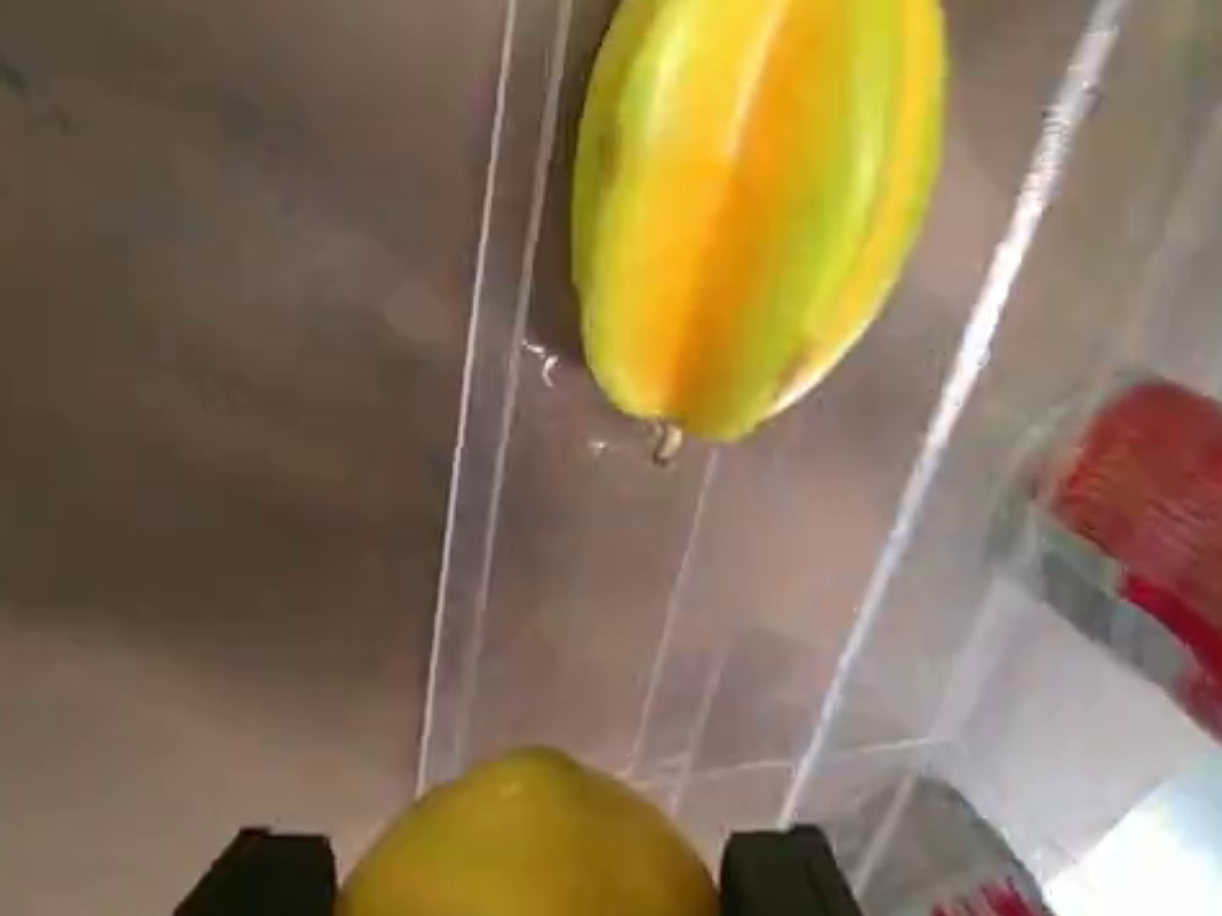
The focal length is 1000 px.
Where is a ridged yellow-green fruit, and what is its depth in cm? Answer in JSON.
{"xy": [762, 111], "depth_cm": 16.8}
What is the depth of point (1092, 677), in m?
0.420
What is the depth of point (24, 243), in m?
0.186
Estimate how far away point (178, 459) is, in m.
0.220
